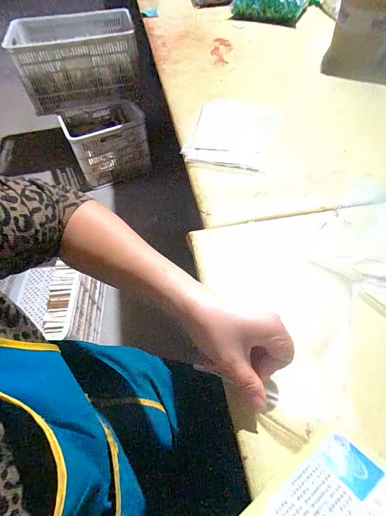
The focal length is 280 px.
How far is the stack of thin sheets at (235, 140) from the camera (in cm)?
60.5
